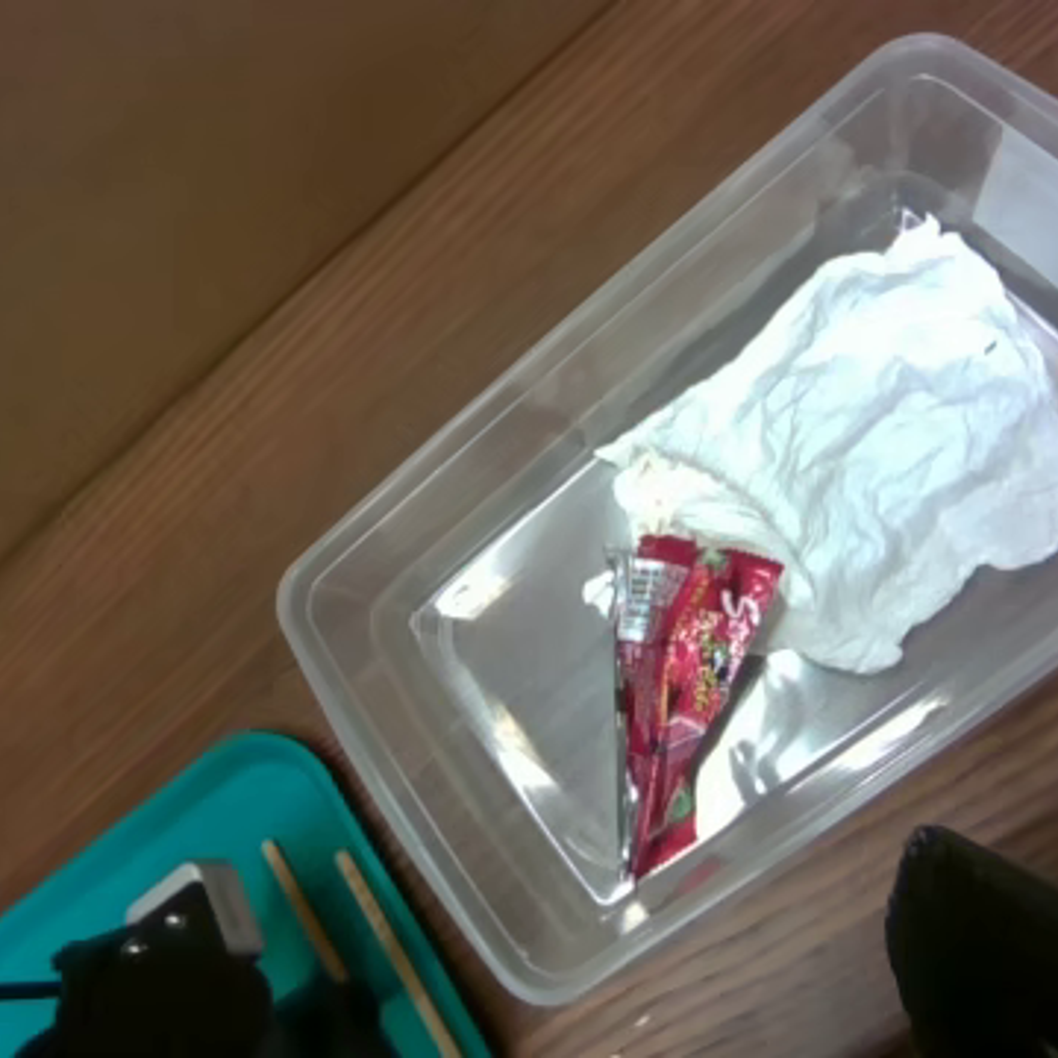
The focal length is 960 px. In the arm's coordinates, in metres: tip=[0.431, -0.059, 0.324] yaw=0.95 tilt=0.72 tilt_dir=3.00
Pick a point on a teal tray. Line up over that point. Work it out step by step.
Teal tray: pixel (257, 792)
Going straight down, the gripper lands at: (734, 757)
Error right in the image: about -0.233 m
Error up in the image: about -0.022 m
Image right, in the arm's axes = (cos(yaw), sin(yaw)) = (cos(0.95), sin(0.95)) = (0.582, 0.813)
Image up, in the arm's axes = (-sin(yaw), cos(yaw)) = (-0.813, 0.582)
Move = error right * image right + error up * image up = -0.233 * (0.582, 0.813) + (-0.022) * (-0.813, 0.582) = (-0.118, -0.202) m
Goal = tip + move = (0.431, -0.059) + (-0.118, -0.202) = (0.313, -0.261) m
Length of the move = sqrt((-0.118)^2 + (-0.202)^2) = 0.234 m
Already lined up (within 0.02 m)? 0.234 >= 0.02, so no
